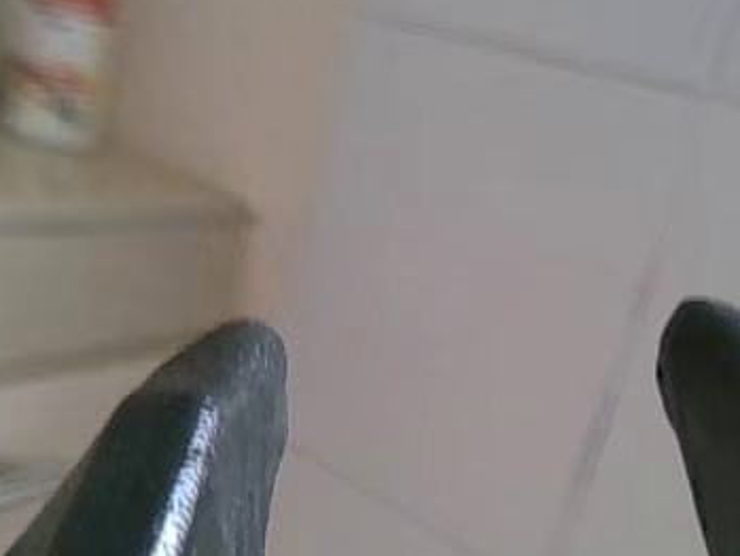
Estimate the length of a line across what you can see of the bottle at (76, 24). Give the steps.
Actual size ≈ 5.9 cm
Edge pixels: (14, 18), (113, 28)
Size in pixels = √((113 - 14)² + (28 - 18)²) = 100 px
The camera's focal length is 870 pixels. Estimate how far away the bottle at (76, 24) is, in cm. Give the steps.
Distance from the camera = focal length · actual size / size in pixels = 870 · 5.9 / 100 = 51.3 cm
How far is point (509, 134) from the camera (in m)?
0.451
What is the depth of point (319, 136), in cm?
51.8
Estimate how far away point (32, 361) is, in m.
0.429
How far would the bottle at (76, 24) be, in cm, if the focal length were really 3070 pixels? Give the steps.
Distance from the camera = focal length · actual size / size in pixels = 3070 · 5.9 / 100 = 181.1 cm
